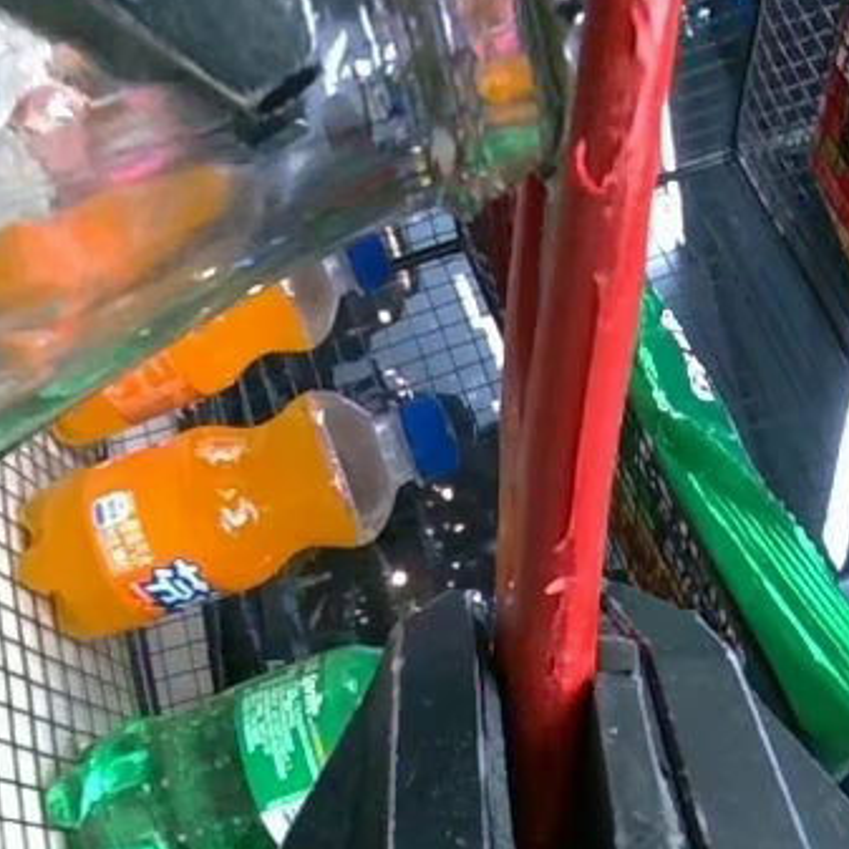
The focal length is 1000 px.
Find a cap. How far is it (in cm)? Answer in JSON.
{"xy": [432, 442], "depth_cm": 36.0}
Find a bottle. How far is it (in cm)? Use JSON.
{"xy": [180, 522], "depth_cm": 34.6}
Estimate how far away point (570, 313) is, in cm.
6.2
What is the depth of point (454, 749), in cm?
6.8
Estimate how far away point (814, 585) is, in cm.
19.1
